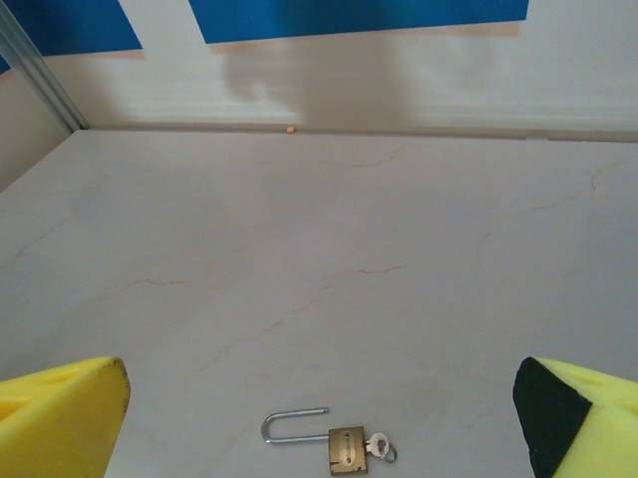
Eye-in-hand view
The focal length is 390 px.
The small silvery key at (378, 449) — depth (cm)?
27.5 cm

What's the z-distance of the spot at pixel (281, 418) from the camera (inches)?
12.1 in

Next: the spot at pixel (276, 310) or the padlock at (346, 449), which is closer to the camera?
the padlock at (346, 449)

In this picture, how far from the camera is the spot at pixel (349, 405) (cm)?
30.4 cm

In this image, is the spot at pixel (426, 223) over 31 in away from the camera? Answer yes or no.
no

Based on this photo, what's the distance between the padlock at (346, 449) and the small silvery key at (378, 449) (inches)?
0.9 in

